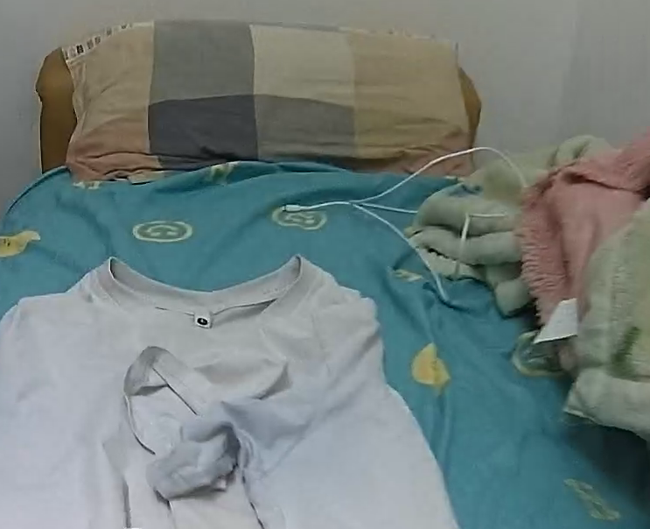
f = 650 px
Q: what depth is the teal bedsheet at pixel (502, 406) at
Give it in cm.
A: 56.2 cm
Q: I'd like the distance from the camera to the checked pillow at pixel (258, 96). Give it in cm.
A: 104.9 cm
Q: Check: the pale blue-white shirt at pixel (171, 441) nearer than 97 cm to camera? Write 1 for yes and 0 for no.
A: 1
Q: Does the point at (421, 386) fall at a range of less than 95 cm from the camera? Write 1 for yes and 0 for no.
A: 1
